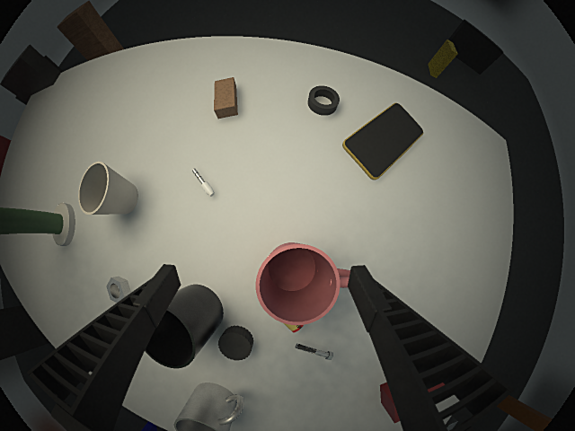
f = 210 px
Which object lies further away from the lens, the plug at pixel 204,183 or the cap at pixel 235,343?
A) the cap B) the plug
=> B
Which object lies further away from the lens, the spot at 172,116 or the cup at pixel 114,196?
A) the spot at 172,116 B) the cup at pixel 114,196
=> A
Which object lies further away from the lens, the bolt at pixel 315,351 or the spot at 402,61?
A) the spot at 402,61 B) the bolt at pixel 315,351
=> A
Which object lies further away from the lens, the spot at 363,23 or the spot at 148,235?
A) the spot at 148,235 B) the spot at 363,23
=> B
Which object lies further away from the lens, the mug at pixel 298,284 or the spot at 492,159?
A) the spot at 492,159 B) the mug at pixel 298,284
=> A
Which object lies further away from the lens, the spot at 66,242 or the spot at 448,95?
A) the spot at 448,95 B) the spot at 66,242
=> A
